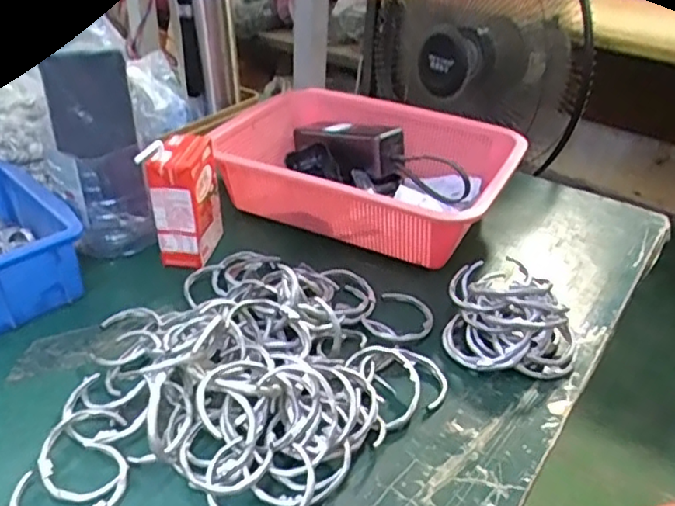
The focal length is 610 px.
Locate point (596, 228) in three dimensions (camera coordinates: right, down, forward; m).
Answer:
(0.270, -0.026, 0.635)

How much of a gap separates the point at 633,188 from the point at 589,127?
0.371 metres

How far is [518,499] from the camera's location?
1.259 ft

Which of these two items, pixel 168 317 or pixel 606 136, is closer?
pixel 168 317

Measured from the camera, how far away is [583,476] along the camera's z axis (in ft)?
3.932

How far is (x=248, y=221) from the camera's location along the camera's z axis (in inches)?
25.16

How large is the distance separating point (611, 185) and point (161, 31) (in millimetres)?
1657

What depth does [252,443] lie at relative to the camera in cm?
37.3

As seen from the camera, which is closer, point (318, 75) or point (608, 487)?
point (318, 75)

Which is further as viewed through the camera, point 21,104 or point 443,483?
point 21,104

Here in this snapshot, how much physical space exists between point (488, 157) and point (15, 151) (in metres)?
0.475

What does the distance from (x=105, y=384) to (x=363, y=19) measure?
57.18 inches

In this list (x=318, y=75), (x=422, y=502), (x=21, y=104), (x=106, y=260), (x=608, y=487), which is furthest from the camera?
(x=608, y=487)

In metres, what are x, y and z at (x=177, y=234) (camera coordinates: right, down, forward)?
(-0.144, -0.016, 0.549)

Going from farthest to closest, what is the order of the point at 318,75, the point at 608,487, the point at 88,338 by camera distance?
the point at 608,487 → the point at 318,75 → the point at 88,338

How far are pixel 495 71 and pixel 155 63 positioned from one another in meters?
0.457

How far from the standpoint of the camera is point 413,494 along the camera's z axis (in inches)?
14.91

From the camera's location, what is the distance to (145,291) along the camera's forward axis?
0.542 metres

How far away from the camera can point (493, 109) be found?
33.95 inches

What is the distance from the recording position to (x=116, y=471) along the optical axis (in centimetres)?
38.2

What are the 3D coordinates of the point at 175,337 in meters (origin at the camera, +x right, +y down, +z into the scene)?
(-0.118, 0.061, 0.443)

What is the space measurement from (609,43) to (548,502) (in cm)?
85.9

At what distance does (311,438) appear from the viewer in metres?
0.384
